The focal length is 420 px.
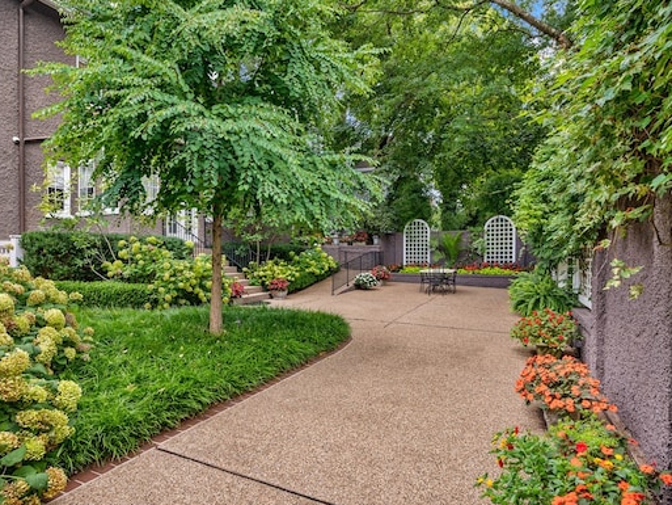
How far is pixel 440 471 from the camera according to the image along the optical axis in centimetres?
266

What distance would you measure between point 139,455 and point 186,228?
8402mm

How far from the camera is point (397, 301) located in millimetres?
10118

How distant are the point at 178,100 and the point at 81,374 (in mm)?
2752

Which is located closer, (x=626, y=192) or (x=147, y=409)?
(x=626, y=192)

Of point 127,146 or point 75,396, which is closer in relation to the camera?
point 75,396

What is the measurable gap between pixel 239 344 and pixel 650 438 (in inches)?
152

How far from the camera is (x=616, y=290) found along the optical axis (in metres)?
3.39

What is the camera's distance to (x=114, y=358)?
4.10 meters

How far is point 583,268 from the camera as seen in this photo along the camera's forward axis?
19.0 feet

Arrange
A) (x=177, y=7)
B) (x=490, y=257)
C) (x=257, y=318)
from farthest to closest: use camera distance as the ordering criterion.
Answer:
(x=490, y=257) > (x=257, y=318) > (x=177, y=7)

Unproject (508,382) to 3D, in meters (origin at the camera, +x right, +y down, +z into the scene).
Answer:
(1.80, 1.36, 4.40)

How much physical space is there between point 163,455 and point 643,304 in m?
3.32

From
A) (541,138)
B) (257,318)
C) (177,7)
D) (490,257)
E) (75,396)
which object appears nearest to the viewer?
(75,396)

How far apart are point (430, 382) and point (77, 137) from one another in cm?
464

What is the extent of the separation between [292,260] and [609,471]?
11068mm

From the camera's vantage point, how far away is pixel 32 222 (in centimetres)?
980

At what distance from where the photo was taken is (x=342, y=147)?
14645 millimetres

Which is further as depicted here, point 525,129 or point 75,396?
point 525,129

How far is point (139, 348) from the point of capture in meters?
4.52

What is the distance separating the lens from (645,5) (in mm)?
1974

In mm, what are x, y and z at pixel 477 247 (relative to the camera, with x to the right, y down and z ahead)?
(4794, -171, 14341)

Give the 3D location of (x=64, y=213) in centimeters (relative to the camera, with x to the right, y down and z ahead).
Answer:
(-672, -97, 1007)
